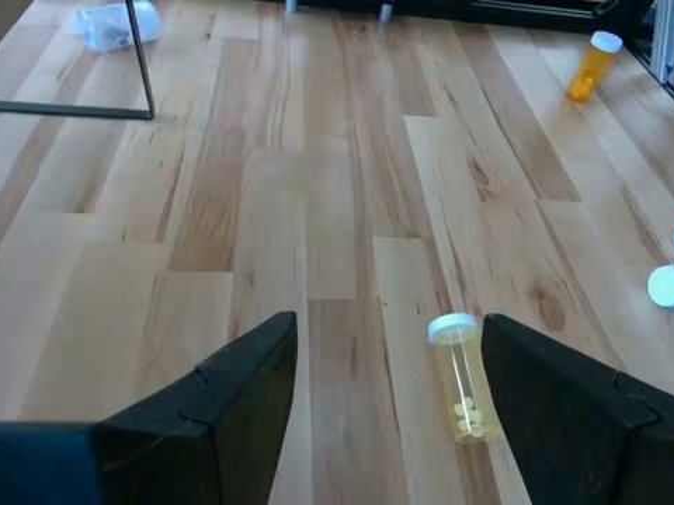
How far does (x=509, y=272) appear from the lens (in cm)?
29.5

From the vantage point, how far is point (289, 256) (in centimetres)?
28.7

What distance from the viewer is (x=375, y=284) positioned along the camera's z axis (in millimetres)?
279

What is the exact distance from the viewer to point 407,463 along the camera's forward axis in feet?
0.703

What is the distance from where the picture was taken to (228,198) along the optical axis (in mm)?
312

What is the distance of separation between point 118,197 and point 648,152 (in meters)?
0.444

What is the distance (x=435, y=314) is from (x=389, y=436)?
7.9cm

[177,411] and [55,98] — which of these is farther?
[55,98]

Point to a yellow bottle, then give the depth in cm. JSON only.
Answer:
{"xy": [458, 379], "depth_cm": 24.4}

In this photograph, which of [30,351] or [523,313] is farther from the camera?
[523,313]

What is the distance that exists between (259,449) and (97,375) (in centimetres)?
18.6

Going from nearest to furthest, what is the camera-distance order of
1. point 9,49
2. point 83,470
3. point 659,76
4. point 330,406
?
point 83,470 < point 330,406 < point 9,49 < point 659,76

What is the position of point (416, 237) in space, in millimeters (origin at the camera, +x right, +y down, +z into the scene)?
(54, -10, 307)

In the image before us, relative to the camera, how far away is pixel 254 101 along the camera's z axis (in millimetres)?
387

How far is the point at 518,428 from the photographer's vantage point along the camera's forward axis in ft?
0.286

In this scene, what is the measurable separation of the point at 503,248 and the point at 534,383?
0.242 meters

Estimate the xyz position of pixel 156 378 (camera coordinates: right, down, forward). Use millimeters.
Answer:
(-90, 63, 229)

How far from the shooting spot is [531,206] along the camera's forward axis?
0.339m
